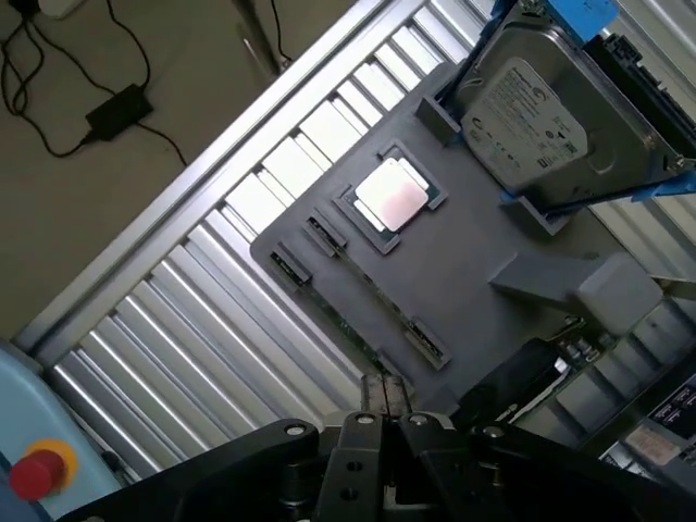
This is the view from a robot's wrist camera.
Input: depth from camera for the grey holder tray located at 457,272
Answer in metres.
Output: 0.32
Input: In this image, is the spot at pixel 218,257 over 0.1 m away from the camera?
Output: yes
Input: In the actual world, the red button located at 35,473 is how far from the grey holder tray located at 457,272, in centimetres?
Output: 32
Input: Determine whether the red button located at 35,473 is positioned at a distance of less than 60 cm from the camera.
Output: yes
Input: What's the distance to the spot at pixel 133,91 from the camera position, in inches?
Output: 46
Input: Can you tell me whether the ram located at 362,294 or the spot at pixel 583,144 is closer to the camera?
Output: spot at pixel 583,144
